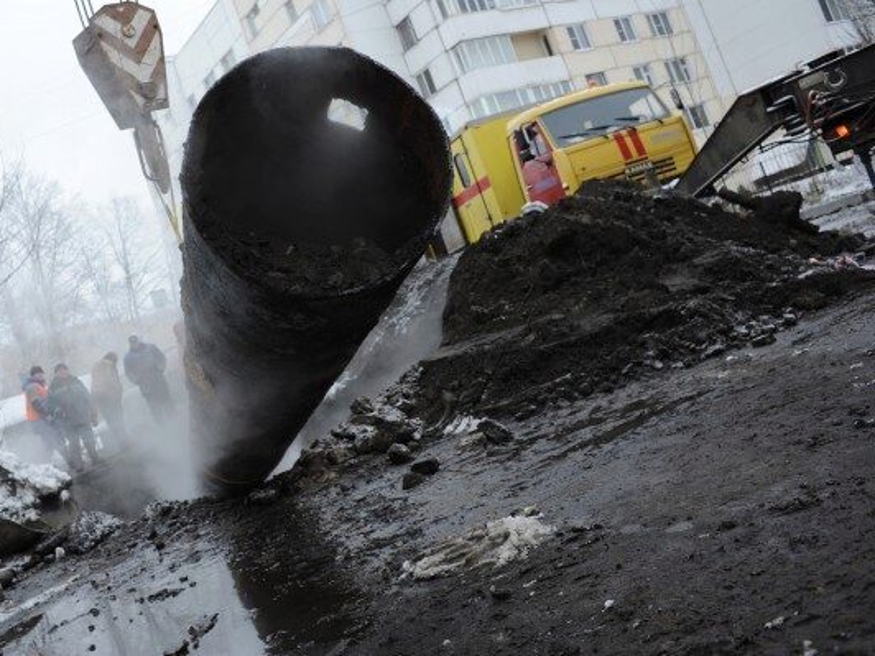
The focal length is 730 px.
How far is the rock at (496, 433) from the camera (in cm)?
433.4
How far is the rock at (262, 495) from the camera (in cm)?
484.8
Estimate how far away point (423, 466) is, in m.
4.078
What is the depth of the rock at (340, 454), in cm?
517.2
